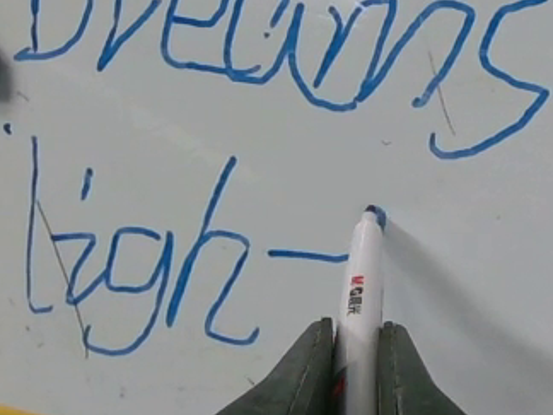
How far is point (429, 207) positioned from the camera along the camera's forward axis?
189 mm

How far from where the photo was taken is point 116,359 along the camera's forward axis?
23.8 cm

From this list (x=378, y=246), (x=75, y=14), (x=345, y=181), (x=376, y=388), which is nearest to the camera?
(x=376, y=388)

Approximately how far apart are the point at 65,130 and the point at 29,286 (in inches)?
2.24

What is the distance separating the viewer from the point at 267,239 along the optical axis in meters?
0.211

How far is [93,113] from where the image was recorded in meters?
0.231

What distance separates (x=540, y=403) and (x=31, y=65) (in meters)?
0.194

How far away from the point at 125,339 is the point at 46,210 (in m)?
0.051

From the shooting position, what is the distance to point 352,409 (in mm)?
112

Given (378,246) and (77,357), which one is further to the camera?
(77,357)

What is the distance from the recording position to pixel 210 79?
21.2 centimetres

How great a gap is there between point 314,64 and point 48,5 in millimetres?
93

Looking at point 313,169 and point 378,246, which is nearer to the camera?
point 378,246

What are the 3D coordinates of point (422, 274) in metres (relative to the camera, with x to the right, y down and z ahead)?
(0.042, 0.019, 0.191)

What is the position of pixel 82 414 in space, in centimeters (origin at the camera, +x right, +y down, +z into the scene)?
(-6.8, 7.4, 24.7)

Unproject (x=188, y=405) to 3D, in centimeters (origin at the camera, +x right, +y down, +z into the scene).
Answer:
(-2.9, 6.7, 22.9)

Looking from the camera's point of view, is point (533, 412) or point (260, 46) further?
point (260, 46)

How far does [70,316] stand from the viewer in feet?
0.800

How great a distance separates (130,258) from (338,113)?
0.087m

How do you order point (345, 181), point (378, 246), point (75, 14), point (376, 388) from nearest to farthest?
point (376, 388)
point (378, 246)
point (345, 181)
point (75, 14)

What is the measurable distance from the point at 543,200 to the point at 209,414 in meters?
0.129

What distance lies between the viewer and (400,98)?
0.189 m

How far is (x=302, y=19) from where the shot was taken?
19.8 cm
